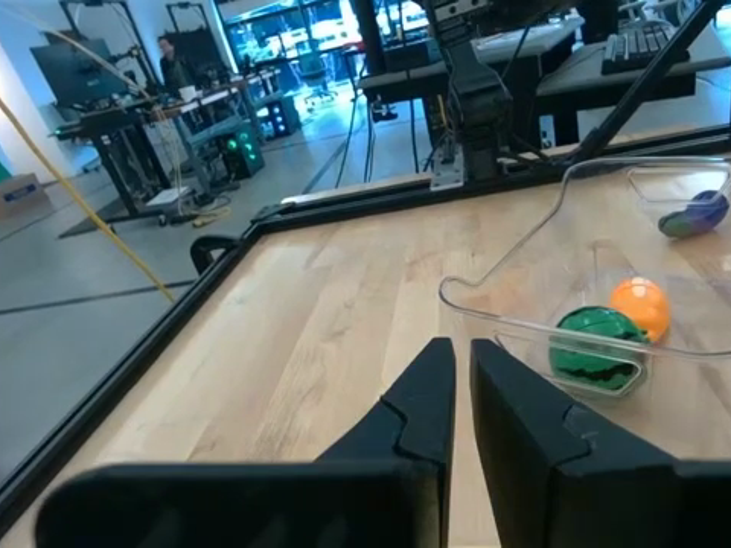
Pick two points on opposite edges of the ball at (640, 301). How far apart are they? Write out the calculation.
True size ≈ 4.7 cm
Edge pixels: (620, 284), (668, 325)
Size in pixels = √((668 - 620)² + (325 - 284)²) = 63 px
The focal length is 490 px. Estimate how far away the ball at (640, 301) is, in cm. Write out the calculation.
Depth = focal length · true size / size in pixels = 490 · 4.7 / 63 = 36.6 cm
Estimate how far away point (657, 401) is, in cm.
28.3
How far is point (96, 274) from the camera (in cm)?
322.6
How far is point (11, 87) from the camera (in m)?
4.078
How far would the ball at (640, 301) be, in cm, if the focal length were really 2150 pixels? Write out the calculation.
Depth = focal length · true size / size in pixels = 2150 · 4.7 / 63 = 160.4 cm
